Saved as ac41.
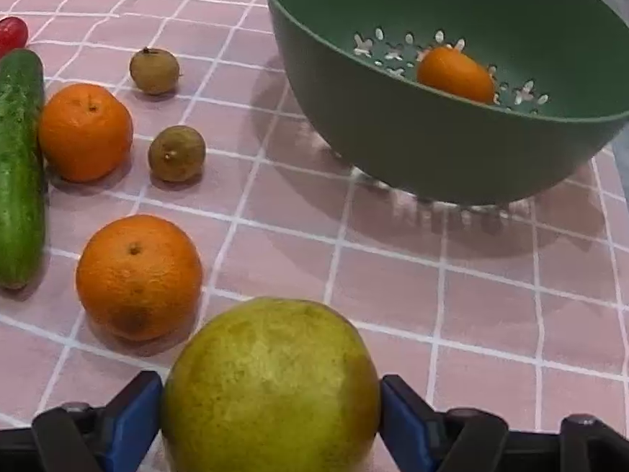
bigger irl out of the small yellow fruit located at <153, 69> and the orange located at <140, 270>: the orange
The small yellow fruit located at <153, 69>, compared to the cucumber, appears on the right side in the image.
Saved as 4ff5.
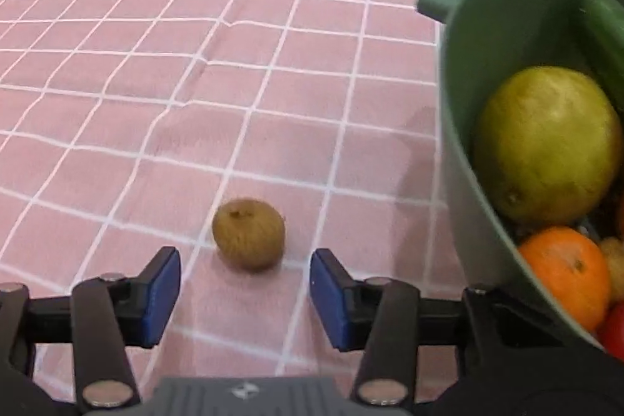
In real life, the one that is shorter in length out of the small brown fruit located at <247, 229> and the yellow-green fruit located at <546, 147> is the small brown fruit.
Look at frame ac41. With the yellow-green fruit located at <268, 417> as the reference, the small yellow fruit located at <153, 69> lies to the left in the picture.
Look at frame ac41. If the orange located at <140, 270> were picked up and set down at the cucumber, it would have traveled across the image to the left.
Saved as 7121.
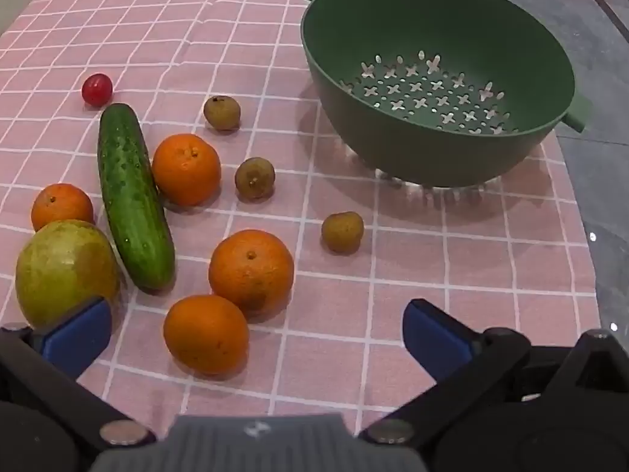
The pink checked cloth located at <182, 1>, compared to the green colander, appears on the left side in the image.
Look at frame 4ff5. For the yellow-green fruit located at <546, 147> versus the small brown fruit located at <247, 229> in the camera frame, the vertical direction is up.
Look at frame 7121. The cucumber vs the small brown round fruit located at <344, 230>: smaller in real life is the small brown round fruit.
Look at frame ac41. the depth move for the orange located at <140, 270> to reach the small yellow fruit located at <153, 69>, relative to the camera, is farther
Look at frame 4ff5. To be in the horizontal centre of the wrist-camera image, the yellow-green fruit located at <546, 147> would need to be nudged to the left.
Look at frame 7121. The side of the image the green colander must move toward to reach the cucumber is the left.
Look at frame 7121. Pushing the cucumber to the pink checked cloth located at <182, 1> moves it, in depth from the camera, farther
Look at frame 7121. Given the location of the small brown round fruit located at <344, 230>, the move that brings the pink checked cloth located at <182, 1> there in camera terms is 13.9 cm to the right, 24.7 cm down and 22.2 cm back.
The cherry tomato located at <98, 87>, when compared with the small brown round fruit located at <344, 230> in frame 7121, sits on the left.
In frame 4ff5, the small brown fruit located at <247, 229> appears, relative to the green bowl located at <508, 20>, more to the left.
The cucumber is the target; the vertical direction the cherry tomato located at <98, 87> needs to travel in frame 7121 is down.
